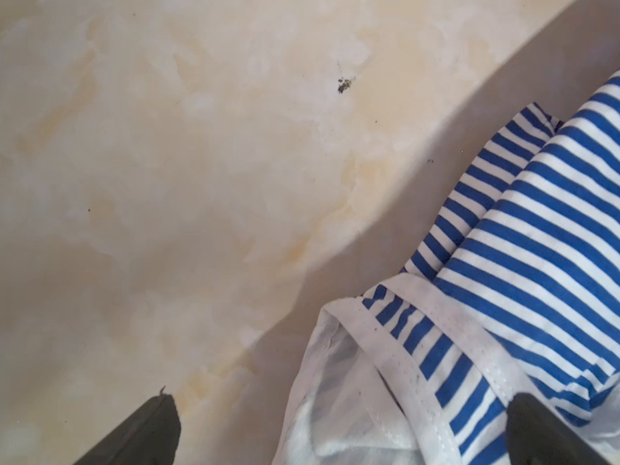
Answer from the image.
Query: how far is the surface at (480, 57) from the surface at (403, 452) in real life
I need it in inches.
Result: ~7.2 inches
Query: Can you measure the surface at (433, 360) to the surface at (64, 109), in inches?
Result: ~8.1 inches
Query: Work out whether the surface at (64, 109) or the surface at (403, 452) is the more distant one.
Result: the surface at (64, 109)
